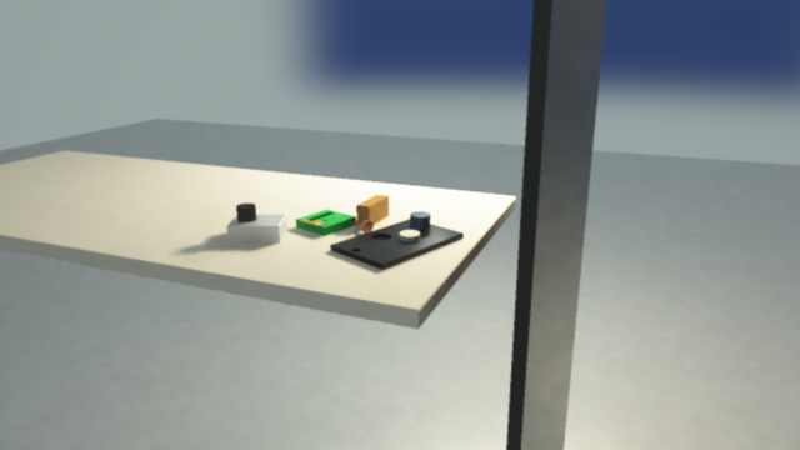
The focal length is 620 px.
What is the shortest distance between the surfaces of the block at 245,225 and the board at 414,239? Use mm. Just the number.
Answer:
100
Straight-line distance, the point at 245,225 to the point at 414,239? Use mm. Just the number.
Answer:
298
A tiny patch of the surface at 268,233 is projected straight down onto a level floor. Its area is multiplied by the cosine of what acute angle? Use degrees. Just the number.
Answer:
87
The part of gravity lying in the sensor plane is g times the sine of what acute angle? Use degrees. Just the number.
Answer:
71
